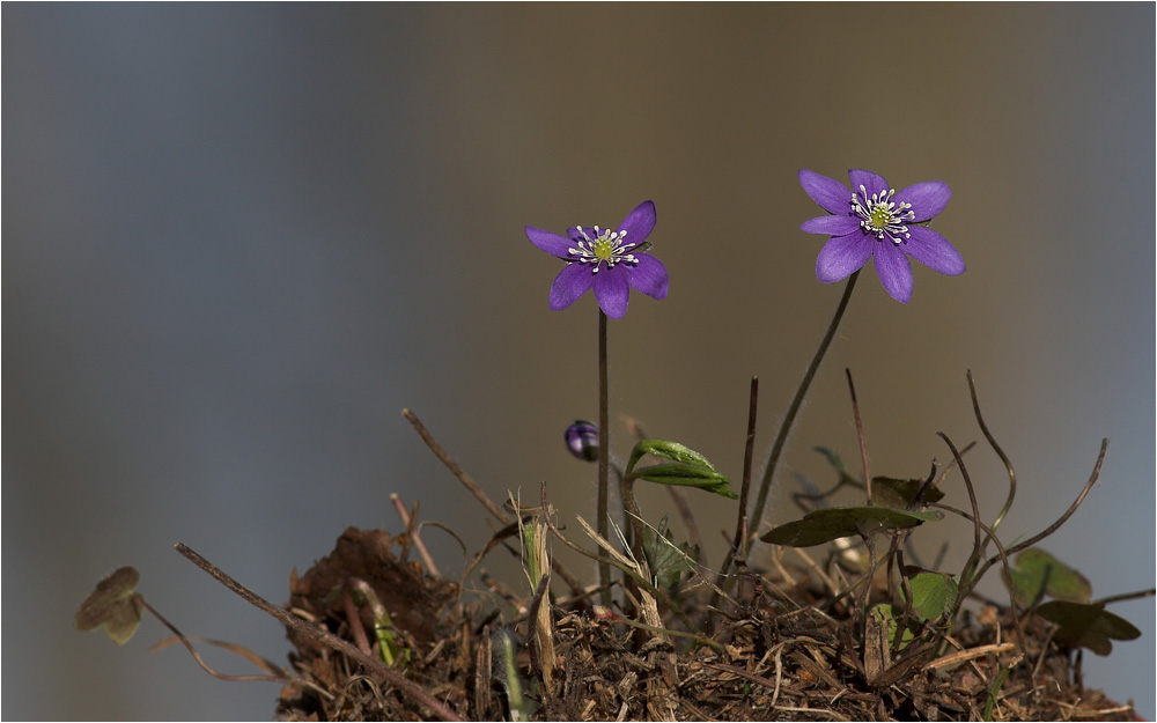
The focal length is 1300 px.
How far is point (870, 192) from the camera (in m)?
0.234
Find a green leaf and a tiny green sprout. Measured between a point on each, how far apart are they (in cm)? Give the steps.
Green leaf: at (842, 525), depth ~ 22.3 cm
Tiny green sprout: at (677, 467), depth ~ 22.5 cm
Difference across the image ~ 3.0 cm
Depth difference = 22.5 - 22.3 = 0.2 cm
Total distance = sqrt(difference across the image**2 + depth difference**2) = sqrt(3.0**2 + 0.2**2) = 3.0 cm
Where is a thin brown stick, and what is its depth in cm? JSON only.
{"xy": [742, 513], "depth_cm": 24.2}
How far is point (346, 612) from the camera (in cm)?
27.0
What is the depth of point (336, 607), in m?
0.273
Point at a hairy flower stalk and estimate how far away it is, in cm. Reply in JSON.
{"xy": [613, 295], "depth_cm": 22.4}
